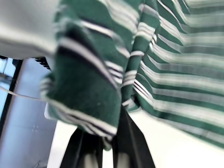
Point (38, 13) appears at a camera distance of 7.5 cm.
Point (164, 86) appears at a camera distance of 14.1 cm.
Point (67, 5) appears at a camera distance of 6.1 cm.
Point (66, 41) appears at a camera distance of 6.3 cm.
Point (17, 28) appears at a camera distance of 7.6 cm.
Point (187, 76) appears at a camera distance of 14.1 cm.
